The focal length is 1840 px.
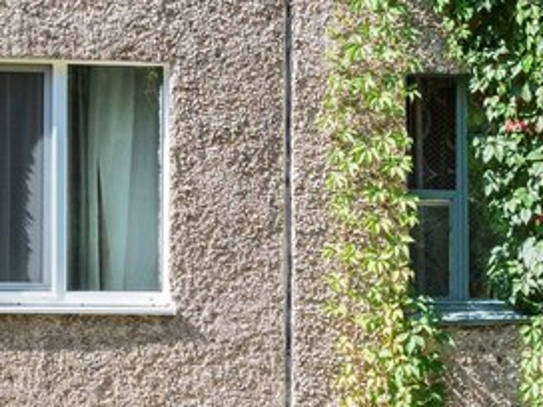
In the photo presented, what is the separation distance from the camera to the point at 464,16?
34.7 ft

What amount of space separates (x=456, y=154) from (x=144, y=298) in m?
2.07

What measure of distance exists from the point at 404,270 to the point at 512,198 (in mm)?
775

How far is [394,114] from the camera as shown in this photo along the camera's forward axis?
34.9ft

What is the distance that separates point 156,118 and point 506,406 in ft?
8.68

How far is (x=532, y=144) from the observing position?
34.9 feet

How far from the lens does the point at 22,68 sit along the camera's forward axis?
10.6m

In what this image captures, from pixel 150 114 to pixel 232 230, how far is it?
0.84m

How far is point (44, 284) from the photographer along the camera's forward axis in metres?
10.5

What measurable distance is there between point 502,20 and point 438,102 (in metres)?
0.70

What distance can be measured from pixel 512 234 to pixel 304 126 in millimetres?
1373

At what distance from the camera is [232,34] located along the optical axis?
10.6 meters

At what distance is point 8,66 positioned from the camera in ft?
34.7

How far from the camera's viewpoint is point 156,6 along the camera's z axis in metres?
10.5

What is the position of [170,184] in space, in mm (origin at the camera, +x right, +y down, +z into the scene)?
(-577, -109, 10536)

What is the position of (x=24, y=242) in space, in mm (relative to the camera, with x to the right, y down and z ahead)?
(-1416, 223, 10580)

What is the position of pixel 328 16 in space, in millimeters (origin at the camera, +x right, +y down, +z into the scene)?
(332, -1091, 10723)

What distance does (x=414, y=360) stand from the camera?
10.4 meters
